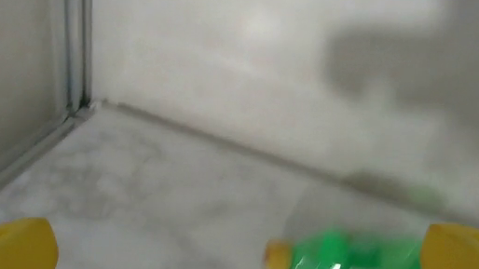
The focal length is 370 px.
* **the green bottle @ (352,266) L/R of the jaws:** Right.
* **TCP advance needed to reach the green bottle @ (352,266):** 14.6 cm.
